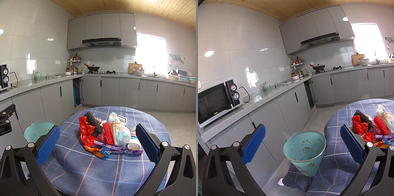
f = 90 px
As for the surface at column 308, row 24 and the teal waste bin located at column 305, row 152, the farther away is the surface at column 308, row 24.
From the viewpoint of this photo, the surface at column 351, row 114 is 1.6 feet away.
Measured point to point, the surface at column 324, row 70 and the teal waste bin located at column 305, row 152 are 6.4 feet apart.
From the camera's viewpoint, the farther of the surface at column 313, row 109 and the surface at column 232, row 75 is the surface at column 313, row 109.
Of the surface at column 324, row 70 and the surface at column 299, row 111, the one farther from the camera is the surface at column 324, row 70.
The Euclidean distance from the surface at column 313, row 109 to the surface at column 299, row 111 measures 2.3 feet.
Relative to the camera, the surface at column 236, row 119 sits at a depth of 1.8 feet.
